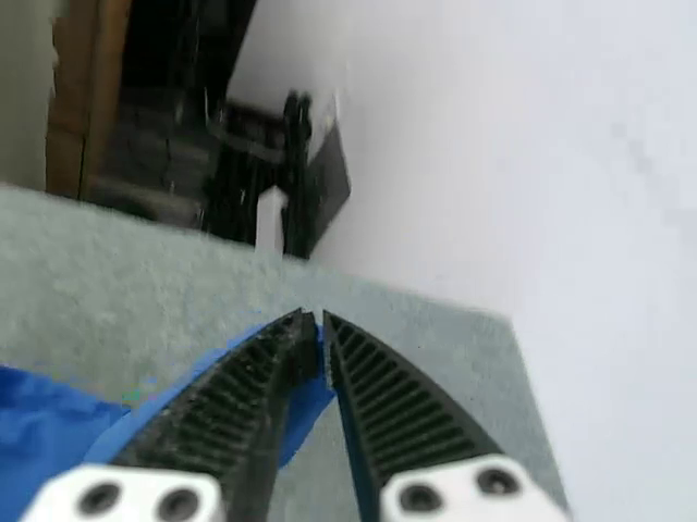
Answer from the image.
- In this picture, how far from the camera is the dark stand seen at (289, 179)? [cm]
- 127.5 centimetres
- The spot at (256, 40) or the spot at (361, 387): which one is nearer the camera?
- the spot at (361, 387)
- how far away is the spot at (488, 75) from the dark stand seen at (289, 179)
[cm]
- 65.9 centimetres
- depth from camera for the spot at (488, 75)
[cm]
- 72.1 centimetres
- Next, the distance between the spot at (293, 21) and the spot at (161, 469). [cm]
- 131.9 centimetres
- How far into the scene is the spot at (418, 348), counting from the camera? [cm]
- 50.6 centimetres
